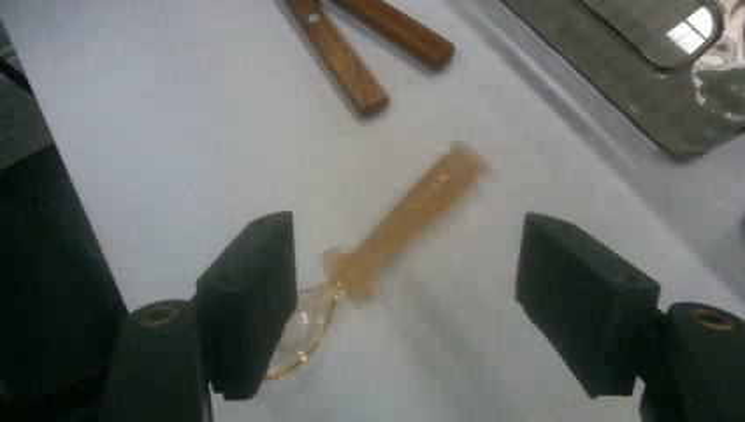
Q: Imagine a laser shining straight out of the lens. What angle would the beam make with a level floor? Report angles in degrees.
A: 73 degrees
